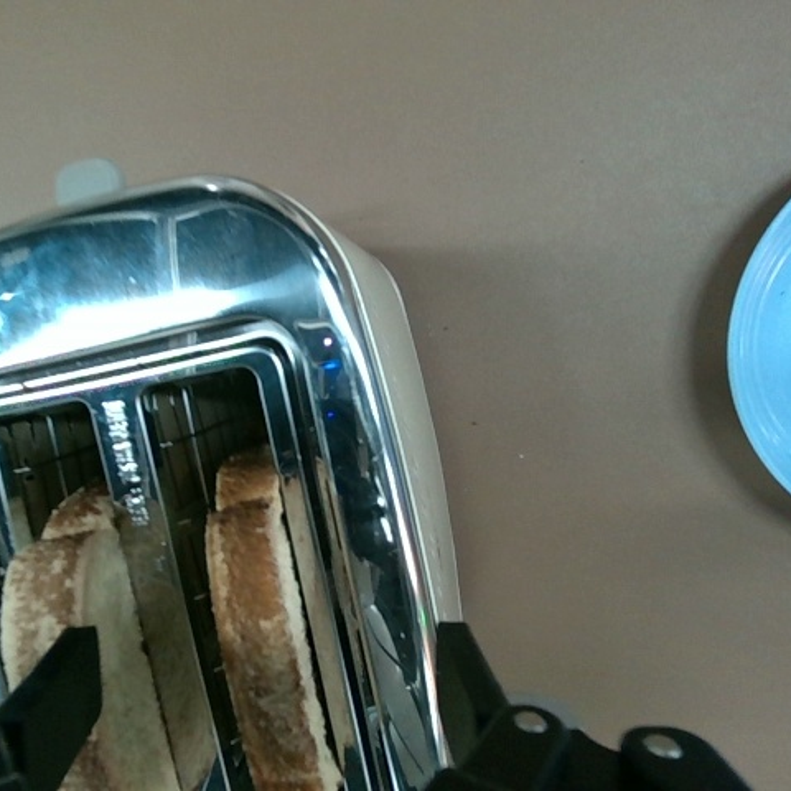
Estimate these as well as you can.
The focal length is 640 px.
Input: Laying a cloth over one half of the frame, left or right, which half leaves the toaster located at column 127, row 338 covered?
A: right B: left
Output: B
Input: To push the blue plate located at column 783, row 305 off the nearer of the photo's left and right edges, which side of it do I poke, right or left?
A: right B: left
Output: B
